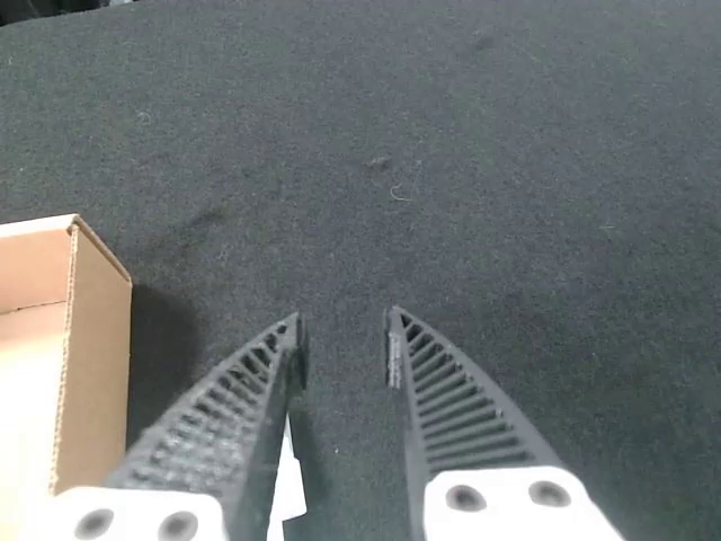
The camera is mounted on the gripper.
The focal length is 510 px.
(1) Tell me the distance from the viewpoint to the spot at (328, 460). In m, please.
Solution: Approximately 0.185 meters.
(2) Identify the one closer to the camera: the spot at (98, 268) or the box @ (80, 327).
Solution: The box @ (80, 327).
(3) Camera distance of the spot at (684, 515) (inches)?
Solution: Approximately 6.7 inches.
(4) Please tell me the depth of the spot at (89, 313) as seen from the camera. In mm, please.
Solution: Approximately 172 millimeters.
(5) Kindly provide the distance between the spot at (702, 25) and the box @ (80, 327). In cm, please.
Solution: Approximately 35.3 centimeters.
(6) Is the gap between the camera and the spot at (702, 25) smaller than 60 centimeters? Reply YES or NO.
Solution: YES.
